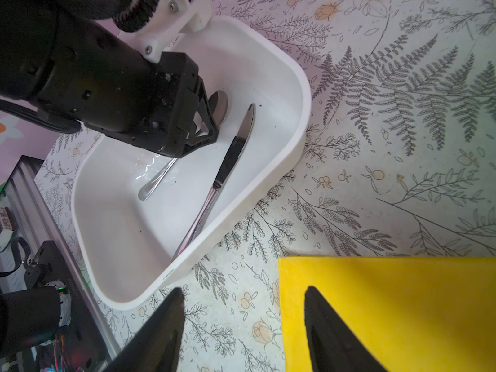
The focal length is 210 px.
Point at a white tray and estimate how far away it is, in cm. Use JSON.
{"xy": [130, 231], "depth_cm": 24.7}
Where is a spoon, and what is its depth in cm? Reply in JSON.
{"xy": [217, 101], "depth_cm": 24.1}
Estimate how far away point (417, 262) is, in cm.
15.0
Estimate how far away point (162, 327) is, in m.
0.071
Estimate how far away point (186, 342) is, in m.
0.210
